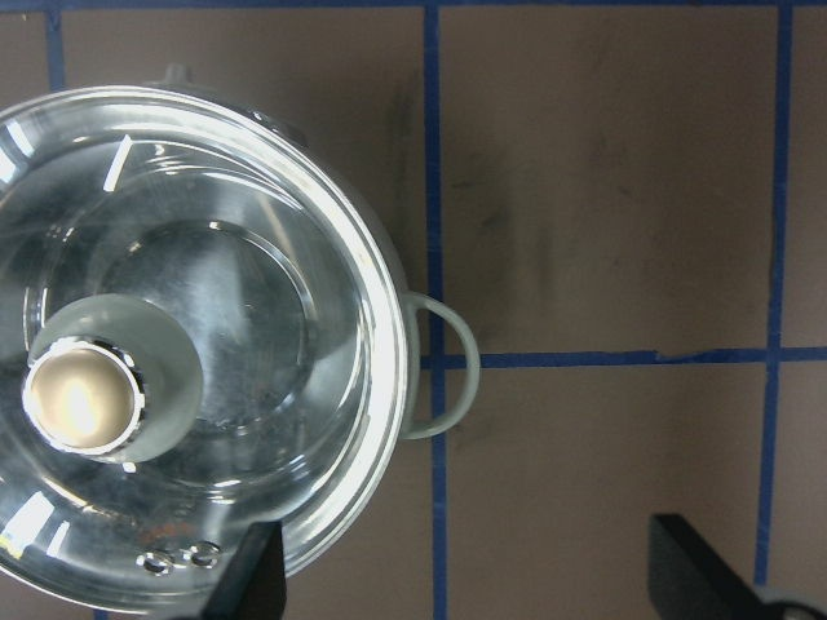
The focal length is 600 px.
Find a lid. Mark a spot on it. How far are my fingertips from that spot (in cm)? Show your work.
Where the fingertips would meet: at (461, 530), depth ~ 16.0 cm
Lid: at (168, 429), depth ~ 25.1 cm
Ahead = object depth - fingertip depth = 25.1 - 16.0 = 9.1 cm
Right of the fingertips ~ -11.7 cm
Down from the fingertips ~ -0.8 cm
Total distance = sqrt(ahead**2 + right**2 + down**2) = sqrt(9.1**2 + (-11.7)**2 + (-0.8)**2) = 14.8 cm
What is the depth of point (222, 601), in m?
0.111
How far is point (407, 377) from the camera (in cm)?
27.5
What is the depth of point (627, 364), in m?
0.419
